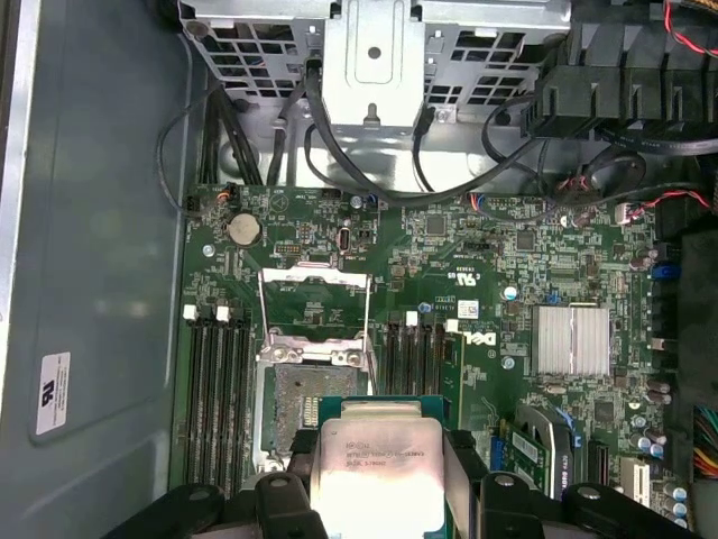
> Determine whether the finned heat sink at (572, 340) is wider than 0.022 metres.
Yes.
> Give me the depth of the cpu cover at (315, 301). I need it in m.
0.286 metres.
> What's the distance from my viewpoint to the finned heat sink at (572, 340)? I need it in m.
0.272 metres.
